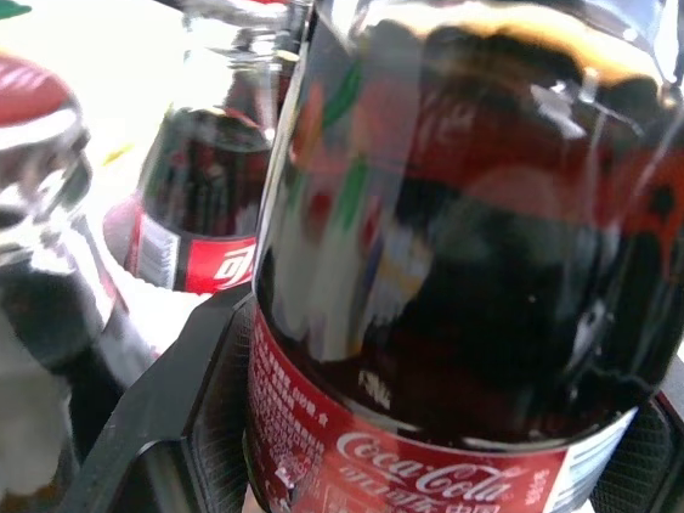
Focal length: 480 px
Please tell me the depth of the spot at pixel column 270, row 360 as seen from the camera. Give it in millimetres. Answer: 62 mm
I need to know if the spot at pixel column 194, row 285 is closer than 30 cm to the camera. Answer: yes
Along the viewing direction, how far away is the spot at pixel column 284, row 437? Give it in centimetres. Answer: 6.1 cm
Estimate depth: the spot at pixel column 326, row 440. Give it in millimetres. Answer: 57 mm
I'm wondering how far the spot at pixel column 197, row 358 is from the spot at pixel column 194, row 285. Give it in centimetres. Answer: 10.4 cm
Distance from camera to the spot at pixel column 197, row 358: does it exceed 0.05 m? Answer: yes
